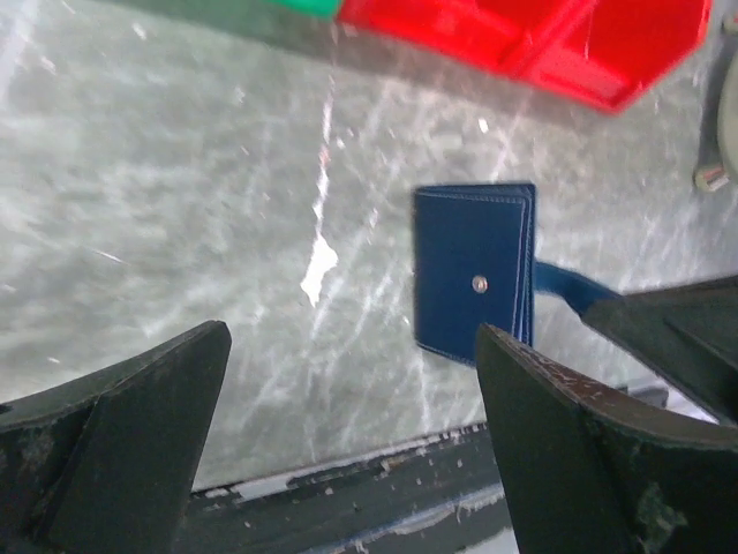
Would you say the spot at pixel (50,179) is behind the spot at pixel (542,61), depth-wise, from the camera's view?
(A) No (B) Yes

(A) No

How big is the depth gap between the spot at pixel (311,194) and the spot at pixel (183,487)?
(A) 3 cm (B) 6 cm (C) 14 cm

(C) 14 cm

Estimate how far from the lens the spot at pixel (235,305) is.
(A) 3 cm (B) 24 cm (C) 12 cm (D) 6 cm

(B) 24 cm

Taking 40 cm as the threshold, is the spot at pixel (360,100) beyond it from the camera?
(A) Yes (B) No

(B) No

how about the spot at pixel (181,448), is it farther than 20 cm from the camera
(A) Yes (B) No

(B) No

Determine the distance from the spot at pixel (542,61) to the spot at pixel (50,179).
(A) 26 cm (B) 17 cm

(A) 26 cm

